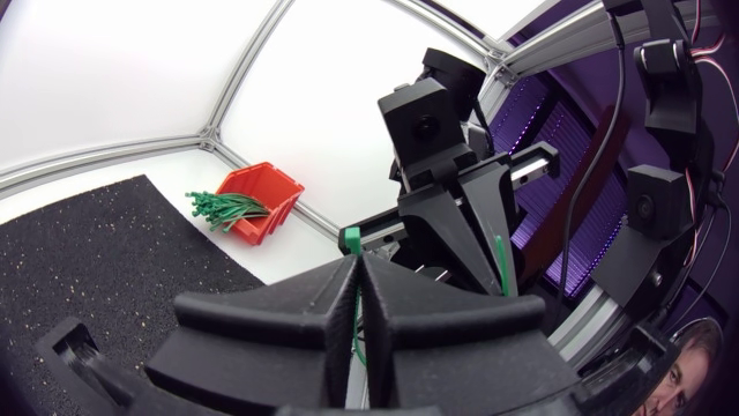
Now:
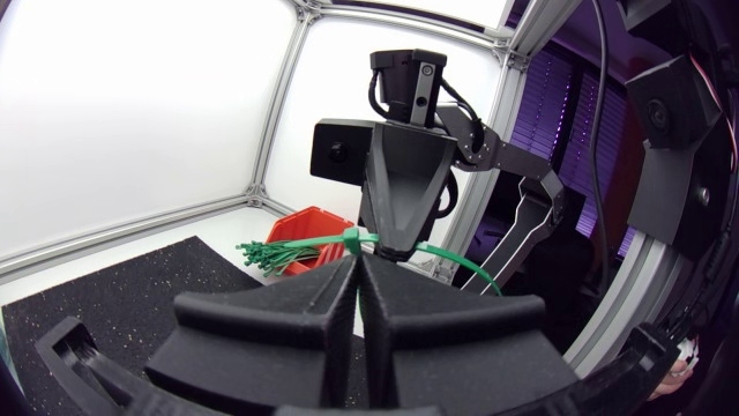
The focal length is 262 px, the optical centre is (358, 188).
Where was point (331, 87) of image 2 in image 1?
[314, 46]
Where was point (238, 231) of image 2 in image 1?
[186, 174]
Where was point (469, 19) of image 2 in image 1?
[473, 22]
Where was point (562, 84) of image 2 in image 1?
[533, 104]
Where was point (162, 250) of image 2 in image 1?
[108, 187]
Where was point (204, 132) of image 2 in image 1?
[174, 64]
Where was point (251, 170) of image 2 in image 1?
[209, 112]
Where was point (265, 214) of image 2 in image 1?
[214, 159]
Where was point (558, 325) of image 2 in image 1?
hidden
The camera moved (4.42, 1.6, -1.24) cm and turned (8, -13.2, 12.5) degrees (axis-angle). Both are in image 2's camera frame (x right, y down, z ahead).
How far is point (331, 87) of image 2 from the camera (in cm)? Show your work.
In image 1: (314, 46)
Lens distortion: too large to triangulate
Depth by eye ≈ 82.9 cm
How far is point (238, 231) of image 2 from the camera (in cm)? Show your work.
In image 1: (186, 174)
Lens distortion: too large to triangulate
Depth by eye ≈ 72.4 cm
